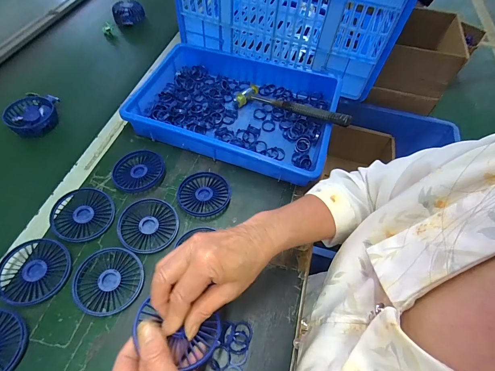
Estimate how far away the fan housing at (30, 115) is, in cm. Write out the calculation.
Endpoints: (1, 115), (58, 115)
Physical span ≈ 11.5 cm
Apparent span = 58 - 1 = 57 px
Focal length ≈ 280 px
Distance from the camera = focal length * physical span / apparent span = 280 * 11.5 / 57 = 56.5 cm
